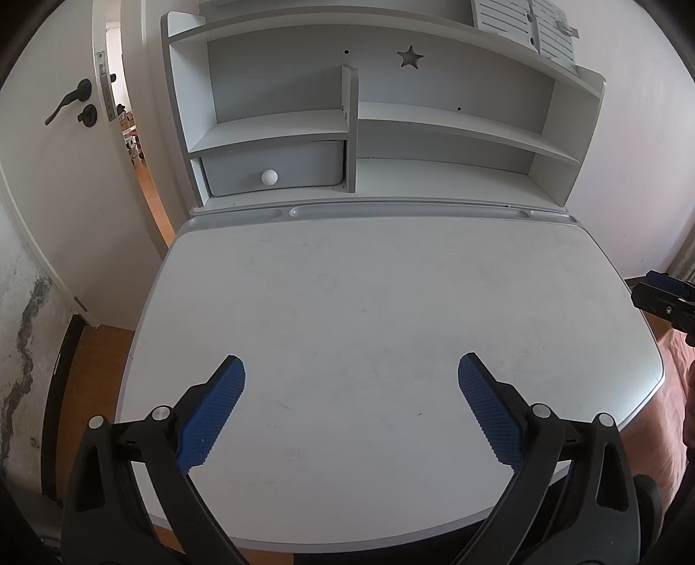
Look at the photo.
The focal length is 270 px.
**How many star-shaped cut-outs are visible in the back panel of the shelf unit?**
One star-shaped cut-out.

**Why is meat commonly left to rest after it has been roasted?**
Resting allows the juices to redistribute, so that the meat remains moist when it is carved.

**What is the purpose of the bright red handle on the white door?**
The handle on the white door is black rather than bright red, and it serves to open the door.

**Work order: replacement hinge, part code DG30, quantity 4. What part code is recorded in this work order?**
DG30.

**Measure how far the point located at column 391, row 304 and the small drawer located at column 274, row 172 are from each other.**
About 10.6 inches

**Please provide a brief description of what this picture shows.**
The picture shows an empty, pale desk with a grey and white shelf unit at its back, beside a white door, with black and blue gripper fingers in the foreground.

